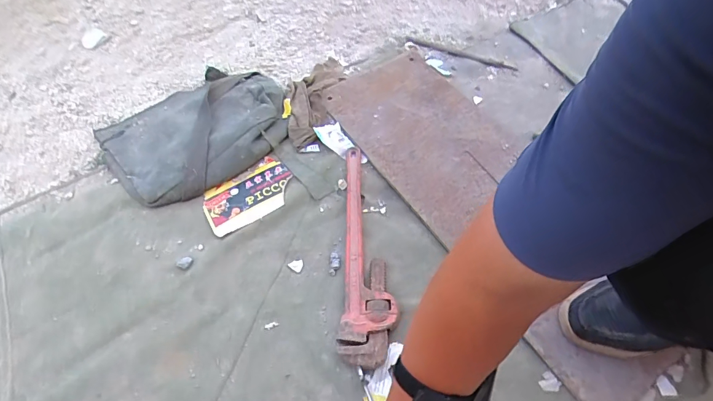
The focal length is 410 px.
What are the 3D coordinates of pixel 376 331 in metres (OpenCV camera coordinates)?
(0.029, 0.188, 0.580)

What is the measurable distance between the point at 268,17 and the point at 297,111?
39.7 cm

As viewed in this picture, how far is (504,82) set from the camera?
83.1cm

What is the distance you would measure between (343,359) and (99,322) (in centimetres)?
37.5

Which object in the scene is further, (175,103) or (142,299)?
(175,103)

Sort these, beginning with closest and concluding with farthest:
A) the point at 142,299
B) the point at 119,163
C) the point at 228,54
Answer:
1. the point at 142,299
2. the point at 119,163
3. the point at 228,54

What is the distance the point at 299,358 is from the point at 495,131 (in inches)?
20.24

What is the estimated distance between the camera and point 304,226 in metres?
0.688

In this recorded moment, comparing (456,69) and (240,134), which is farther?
(456,69)

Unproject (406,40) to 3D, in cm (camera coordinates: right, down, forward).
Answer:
(11.4, -36.6, 92.8)

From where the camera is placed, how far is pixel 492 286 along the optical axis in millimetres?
282

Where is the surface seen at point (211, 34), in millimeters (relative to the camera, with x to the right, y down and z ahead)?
(-367, -420, 1029)

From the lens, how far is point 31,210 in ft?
2.460

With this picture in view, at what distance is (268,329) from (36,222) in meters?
0.496

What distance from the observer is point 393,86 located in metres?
0.842

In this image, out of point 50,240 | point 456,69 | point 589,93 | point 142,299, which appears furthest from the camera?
point 456,69

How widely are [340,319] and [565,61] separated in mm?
685

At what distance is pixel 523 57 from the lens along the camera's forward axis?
84.8cm

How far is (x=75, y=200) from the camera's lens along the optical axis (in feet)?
2.481

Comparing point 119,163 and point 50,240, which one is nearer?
point 50,240

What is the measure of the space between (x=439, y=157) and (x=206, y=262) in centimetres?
44.6

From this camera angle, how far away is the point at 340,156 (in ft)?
2.514

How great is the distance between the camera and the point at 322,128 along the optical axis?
2.567ft
